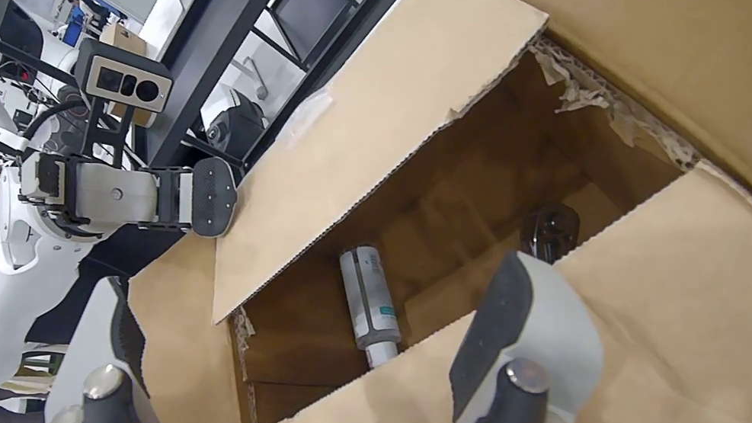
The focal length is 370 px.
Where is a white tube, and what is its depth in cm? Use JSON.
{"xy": [367, 310], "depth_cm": 30.9}
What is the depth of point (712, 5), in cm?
10.0
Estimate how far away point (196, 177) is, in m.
0.275
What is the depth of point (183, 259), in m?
0.309
